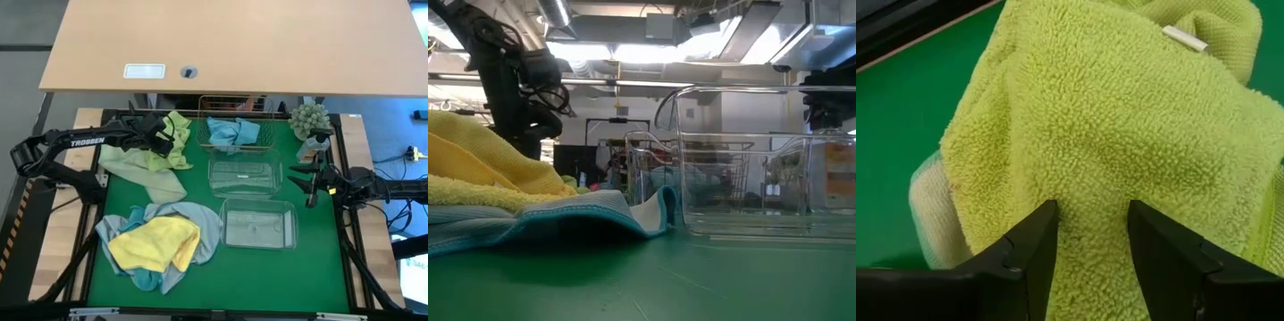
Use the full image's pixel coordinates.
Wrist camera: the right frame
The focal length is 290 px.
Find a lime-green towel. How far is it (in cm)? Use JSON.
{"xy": [1127, 151], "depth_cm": 10.9}
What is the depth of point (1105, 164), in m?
0.11
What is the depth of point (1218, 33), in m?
0.13
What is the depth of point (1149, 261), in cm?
8.1
